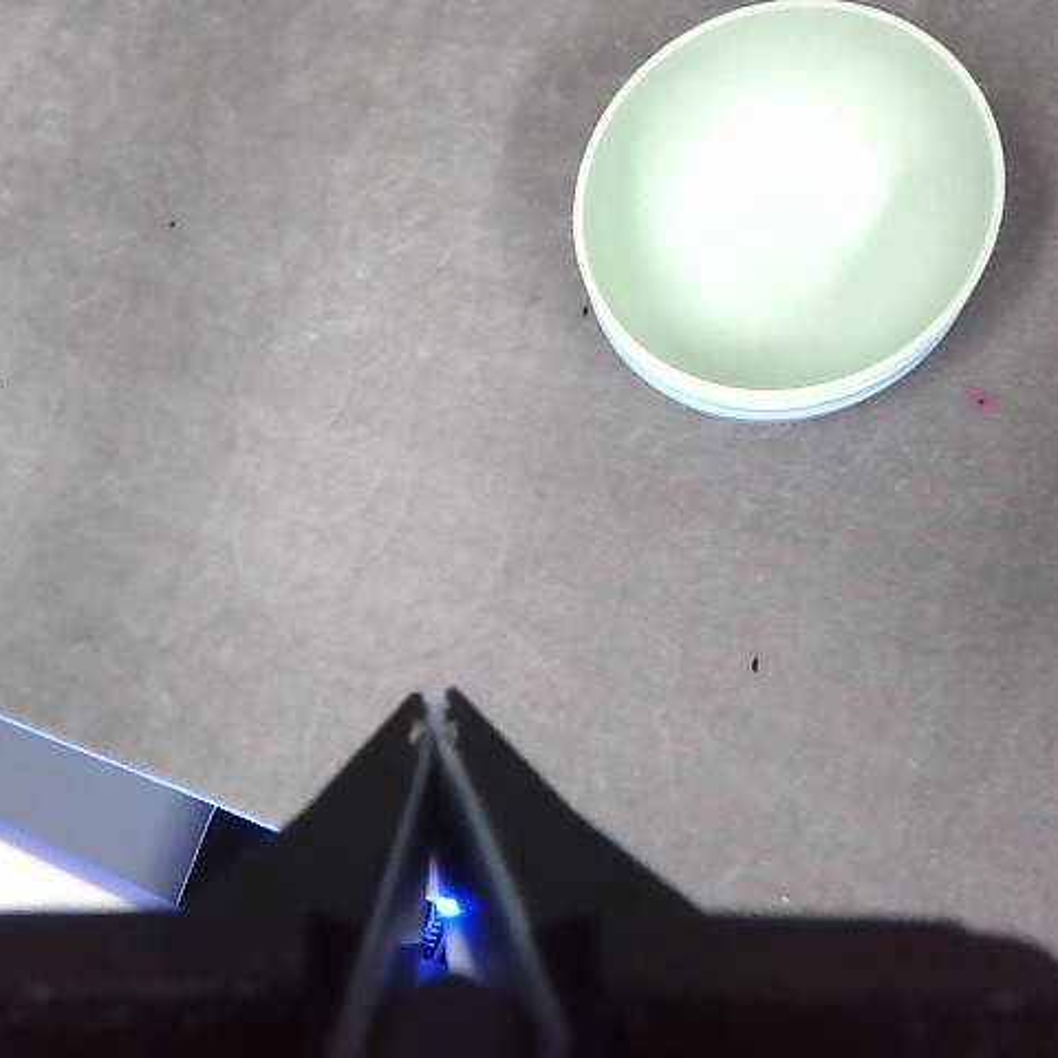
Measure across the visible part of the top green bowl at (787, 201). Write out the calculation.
Real span ~ 14.2 cm
Opposite edges: (574, 211), (1003, 211)
Span in the image = 1003 - 574 = 429 px
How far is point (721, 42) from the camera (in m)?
0.368
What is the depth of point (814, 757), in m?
0.373
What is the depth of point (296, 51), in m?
0.495
